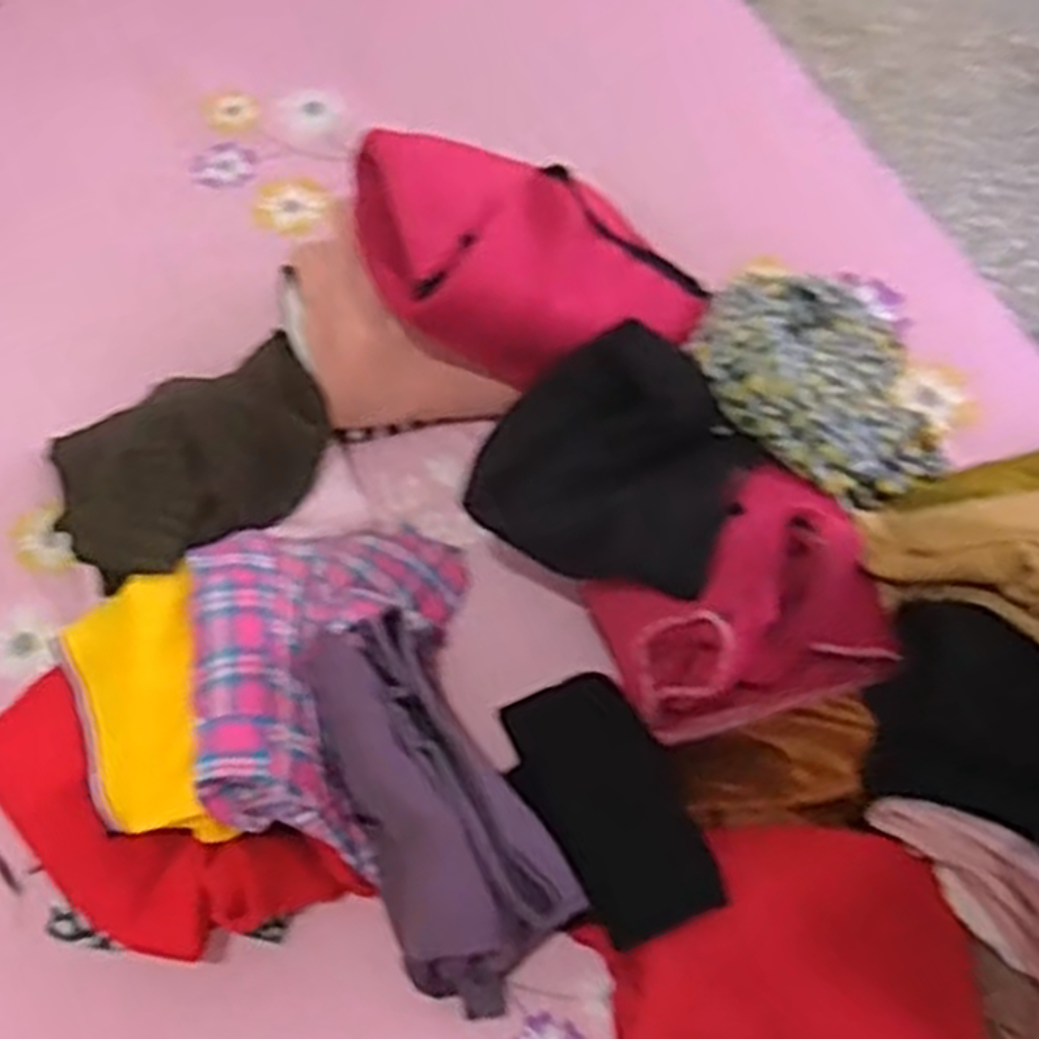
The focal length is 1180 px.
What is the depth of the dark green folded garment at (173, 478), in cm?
87.4
